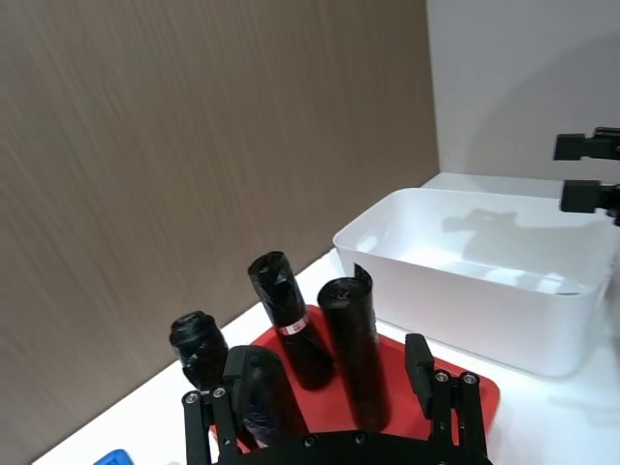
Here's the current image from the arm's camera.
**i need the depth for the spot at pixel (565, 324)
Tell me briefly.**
Roughly 13.7 inches.

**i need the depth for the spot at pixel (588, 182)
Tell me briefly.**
Roughly 8.8 inches.

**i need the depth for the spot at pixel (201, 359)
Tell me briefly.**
Roughly 12.9 inches.

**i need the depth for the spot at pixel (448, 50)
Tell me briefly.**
Roughly 32.0 inches.

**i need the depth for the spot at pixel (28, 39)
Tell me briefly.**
Roughly 14.9 inches.

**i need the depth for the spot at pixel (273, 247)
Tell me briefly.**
Roughly 25.1 inches.

